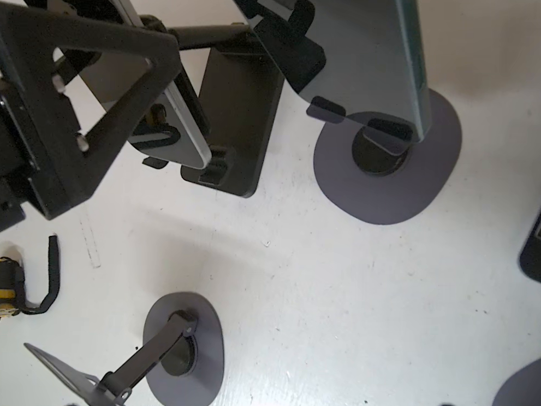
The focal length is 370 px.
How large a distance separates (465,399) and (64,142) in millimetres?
216

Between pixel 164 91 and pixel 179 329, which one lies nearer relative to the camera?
pixel 164 91

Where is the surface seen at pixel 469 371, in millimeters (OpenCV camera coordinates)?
(102, 81, 190)

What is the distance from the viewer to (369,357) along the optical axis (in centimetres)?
21.4

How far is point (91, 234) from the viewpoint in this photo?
1.154 feet

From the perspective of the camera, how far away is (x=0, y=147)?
119mm

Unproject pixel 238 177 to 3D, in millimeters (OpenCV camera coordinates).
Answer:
(-23, -17, 268)

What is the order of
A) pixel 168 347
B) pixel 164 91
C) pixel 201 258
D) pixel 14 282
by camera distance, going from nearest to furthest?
pixel 164 91, pixel 168 347, pixel 201 258, pixel 14 282

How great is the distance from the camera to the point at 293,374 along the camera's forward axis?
23.5 cm

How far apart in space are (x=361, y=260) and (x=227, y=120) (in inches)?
5.44

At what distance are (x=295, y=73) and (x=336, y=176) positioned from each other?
0.084 meters

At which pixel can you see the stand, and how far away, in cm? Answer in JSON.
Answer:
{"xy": [233, 112], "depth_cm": 28.0}

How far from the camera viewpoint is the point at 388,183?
22.2 centimetres

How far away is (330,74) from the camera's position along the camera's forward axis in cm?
15.1

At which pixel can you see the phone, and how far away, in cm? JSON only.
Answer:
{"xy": [190, 135], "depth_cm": 20.1}

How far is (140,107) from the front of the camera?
15.9cm

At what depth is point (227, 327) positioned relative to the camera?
264 mm

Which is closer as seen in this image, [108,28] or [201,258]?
[108,28]

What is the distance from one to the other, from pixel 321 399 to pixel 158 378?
13.7cm
